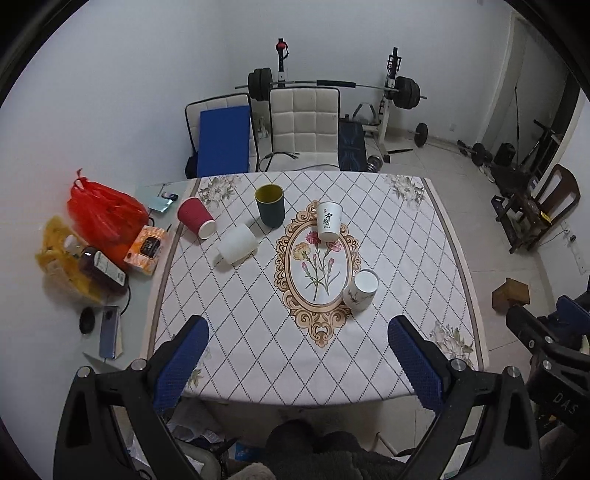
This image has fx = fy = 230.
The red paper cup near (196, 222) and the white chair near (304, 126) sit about 120.1 cm from each other.
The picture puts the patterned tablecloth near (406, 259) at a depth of 52.6 cm.
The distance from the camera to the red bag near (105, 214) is 44.6 cm.
